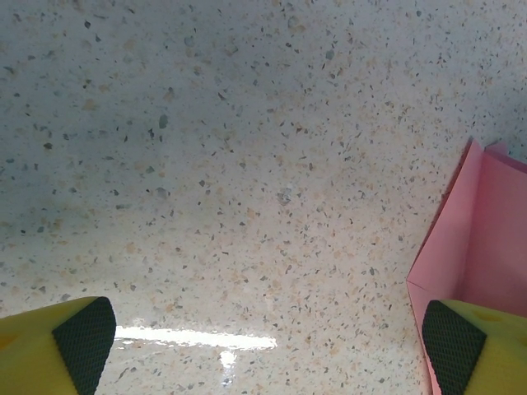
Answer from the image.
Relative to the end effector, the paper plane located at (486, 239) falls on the right.
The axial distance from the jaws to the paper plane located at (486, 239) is 0.103 meters.
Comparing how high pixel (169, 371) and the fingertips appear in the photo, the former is lower.
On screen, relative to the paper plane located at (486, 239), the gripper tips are lower.
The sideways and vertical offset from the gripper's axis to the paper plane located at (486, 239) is 0.138 meters to the right and 0.043 meters down.
